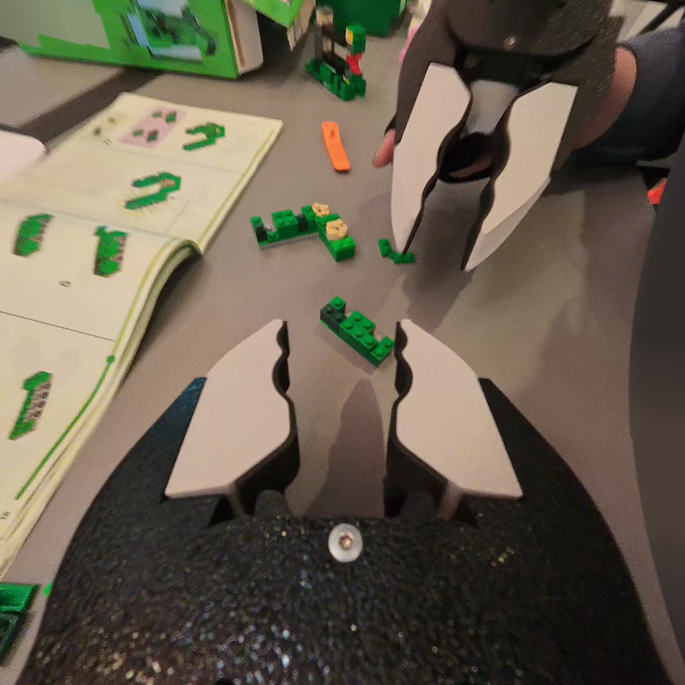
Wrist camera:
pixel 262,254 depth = 21.8 centimetres
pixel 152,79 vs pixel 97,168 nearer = pixel 97,168
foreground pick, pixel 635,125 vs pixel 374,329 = pixel 374,329
